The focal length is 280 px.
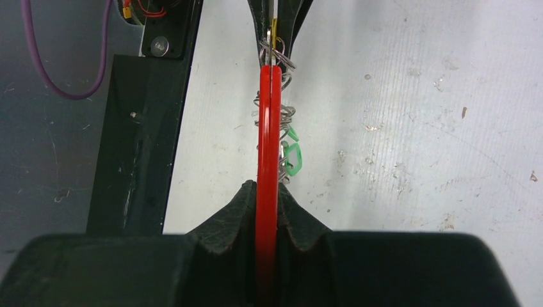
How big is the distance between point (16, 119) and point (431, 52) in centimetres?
65.8

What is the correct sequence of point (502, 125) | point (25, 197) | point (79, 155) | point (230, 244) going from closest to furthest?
1. point (230, 244)
2. point (502, 125)
3. point (79, 155)
4. point (25, 197)

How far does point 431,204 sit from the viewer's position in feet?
1.01

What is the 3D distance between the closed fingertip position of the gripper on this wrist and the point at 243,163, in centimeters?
22.2

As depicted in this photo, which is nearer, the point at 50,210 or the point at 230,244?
the point at 230,244

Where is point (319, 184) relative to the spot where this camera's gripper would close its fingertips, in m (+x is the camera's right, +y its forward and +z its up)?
(0.064, 0.192, -0.020)

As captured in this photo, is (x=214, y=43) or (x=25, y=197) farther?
(x=25, y=197)

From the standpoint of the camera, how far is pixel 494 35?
29.4 centimetres

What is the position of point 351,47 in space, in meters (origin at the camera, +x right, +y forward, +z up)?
(0.099, 0.335, 0.128)

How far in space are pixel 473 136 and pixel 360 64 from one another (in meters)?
0.15

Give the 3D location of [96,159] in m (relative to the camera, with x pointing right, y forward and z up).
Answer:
(-0.272, 0.434, -0.010)

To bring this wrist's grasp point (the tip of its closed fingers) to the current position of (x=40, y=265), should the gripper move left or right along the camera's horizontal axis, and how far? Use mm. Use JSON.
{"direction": "left", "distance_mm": 22}

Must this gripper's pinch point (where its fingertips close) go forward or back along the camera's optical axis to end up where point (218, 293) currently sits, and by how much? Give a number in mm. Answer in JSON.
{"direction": "back", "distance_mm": 95}

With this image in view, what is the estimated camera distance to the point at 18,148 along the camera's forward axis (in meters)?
0.48

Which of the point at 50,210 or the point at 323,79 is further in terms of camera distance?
the point at 50,210

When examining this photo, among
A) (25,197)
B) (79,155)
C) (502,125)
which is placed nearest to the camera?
(502,125)

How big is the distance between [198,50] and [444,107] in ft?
1.05

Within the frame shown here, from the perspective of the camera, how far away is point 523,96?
28.6 cm

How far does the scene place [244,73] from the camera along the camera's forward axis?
37.2 cm

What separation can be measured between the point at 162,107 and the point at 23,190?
31.3 cm

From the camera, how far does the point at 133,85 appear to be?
1.371 ft

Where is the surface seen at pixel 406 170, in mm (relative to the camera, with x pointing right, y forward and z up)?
(156, 315, -20)

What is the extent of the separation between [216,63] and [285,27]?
24.4 cm

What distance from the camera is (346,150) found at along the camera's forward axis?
33.4 cm

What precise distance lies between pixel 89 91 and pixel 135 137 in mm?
120

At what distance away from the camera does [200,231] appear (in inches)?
3.14

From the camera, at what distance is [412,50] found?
316mm
